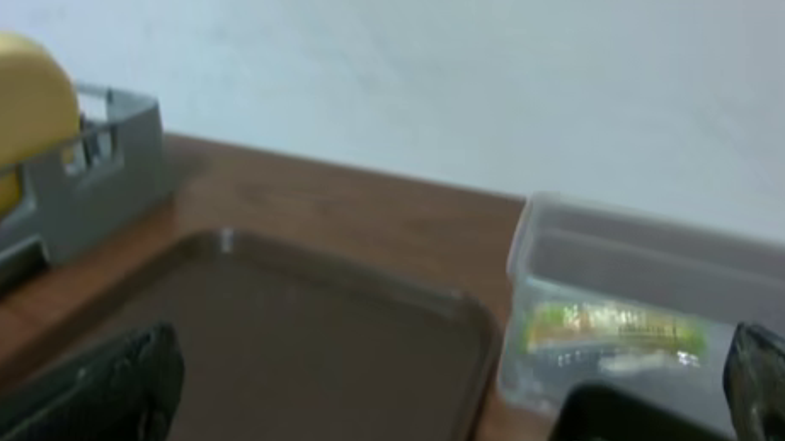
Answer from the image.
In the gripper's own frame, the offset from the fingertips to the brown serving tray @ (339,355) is 8 centimeters left, 22 centimeters down and 24 centimeters forward.
